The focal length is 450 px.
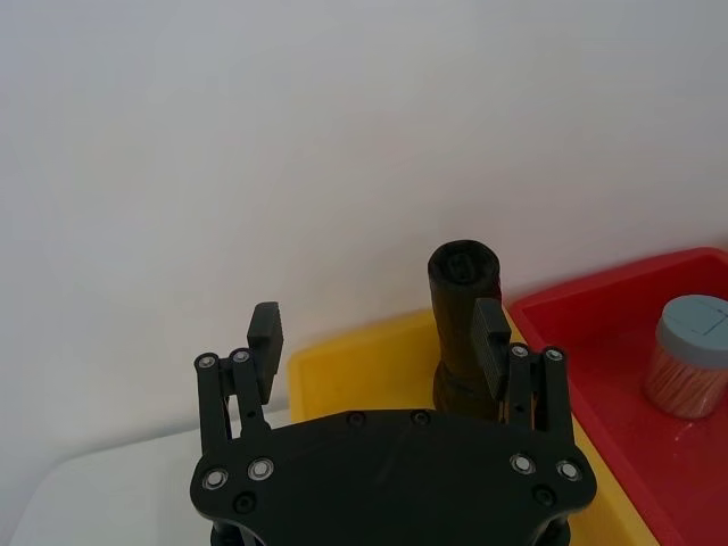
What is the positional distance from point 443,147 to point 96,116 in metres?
0.22

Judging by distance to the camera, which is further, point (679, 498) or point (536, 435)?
point (679, 498)

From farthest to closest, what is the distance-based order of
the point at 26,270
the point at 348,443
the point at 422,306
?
the point at 422,306 > the point at 26,270 > the point at 348,443

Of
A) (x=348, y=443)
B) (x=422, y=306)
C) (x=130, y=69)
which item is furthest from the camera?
(x=422, y=306)

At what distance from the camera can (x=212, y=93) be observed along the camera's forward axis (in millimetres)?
263

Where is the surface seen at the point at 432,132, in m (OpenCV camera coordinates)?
(0.046, -0.093, 0.294)

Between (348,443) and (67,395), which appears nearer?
(348,443)

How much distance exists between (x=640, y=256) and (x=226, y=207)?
0.34 metres

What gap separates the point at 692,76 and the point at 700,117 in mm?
33

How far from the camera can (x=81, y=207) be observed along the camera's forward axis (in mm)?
294

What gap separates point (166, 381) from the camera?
0.40 metres

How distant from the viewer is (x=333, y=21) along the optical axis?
246 millimetres

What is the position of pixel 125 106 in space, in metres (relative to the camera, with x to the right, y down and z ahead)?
(-0.140, -0.099, 0.261)

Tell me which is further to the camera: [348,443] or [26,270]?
[26,270]

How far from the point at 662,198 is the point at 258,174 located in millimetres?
305

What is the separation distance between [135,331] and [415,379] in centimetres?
24.4

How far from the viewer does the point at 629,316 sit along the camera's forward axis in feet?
1.29

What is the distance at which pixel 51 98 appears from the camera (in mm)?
254

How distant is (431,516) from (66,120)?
289 mm

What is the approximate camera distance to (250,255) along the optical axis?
1.107ft

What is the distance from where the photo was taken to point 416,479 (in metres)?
0.11

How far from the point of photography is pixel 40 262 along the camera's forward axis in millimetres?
313

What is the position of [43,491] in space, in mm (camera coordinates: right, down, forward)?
(-280, 191, 389)
